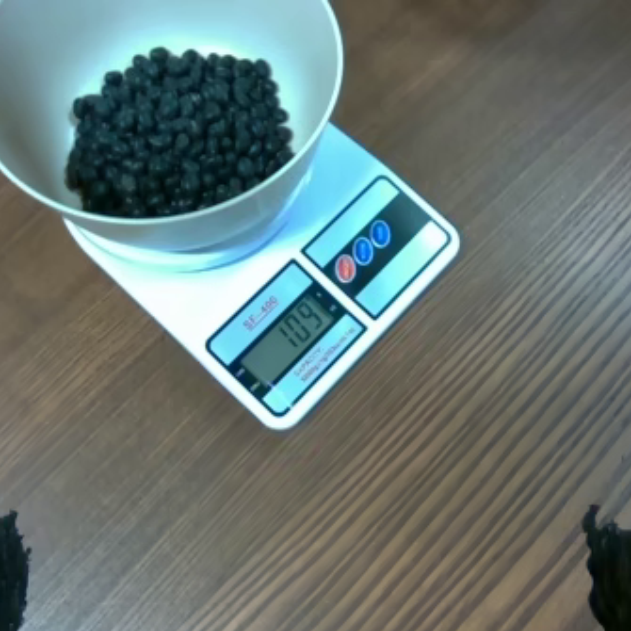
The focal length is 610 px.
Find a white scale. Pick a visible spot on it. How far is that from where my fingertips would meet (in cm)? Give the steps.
Where the fingertips would meet: pixel (317, 557), depth ≈ 9.5 cm
White scale: pixel (275, 302), depth ≈ 32.5 cm
Forward = object depth - fingertip depth = 32.5 - 9.5 = 23.0 cm
Right of the fingertips ≈ -2.4 cm
Down from the fingertips ≈ -5.4 cm
Total distance = √(forward² + right² + down²) = √(23.0² + (-2.4)² + (-5.4)²) = 23.7 cm
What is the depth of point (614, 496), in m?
0.321
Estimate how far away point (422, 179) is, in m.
0.373
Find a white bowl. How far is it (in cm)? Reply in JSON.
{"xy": [49, 44], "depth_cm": 30.7}
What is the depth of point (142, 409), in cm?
32.8
